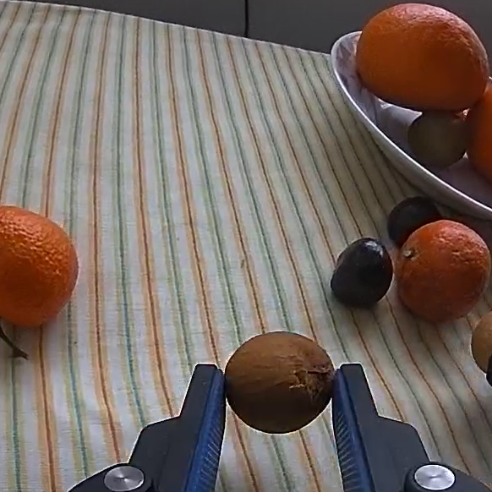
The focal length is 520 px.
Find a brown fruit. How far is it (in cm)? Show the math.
Position in the image: (277, 377)
Opposite edges: (226, 382), (331, 382)
Apparent size = 331 - 226 = 105 px
Physical size ≈ 2.4 cm
Distance from the camera = focal length * physical size / apparent size = 520 * 2.4 / 105 = 11.9 cm
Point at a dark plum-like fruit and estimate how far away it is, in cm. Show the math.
Position in the image: (362, 277)
Opposite edges: (355, 306), (371, 238)
Apparent size = sqrt((371 - 355)^2 + (306 - 238)^2) = 70 px
Physical size ≈ 2.6 cm
Distance from the camera = focal length * physical size / apparent size = 520 * 2.6 / 70 = 19.3 cm
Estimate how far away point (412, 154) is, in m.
0.274
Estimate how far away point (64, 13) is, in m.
0.265
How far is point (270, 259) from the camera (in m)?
0.195
